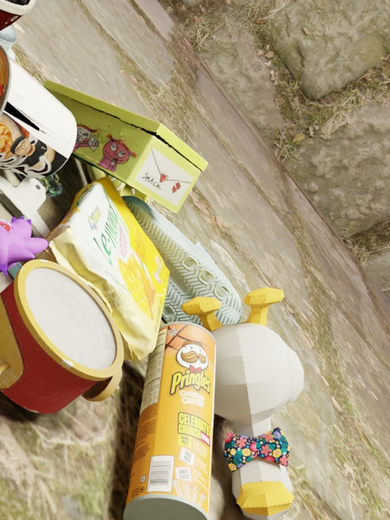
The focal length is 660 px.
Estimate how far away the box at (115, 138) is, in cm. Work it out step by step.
Edges: (44, 85), (200, 174)
Physical size ≈ 23.3 cm
Size in the image = sqrt((200 - 44)^2 + (174 - 85)^2) = 180 px
Distance from the camera = focal length * physical size / size in the image = 660 * 23.3 / 180 = 85.4 cm
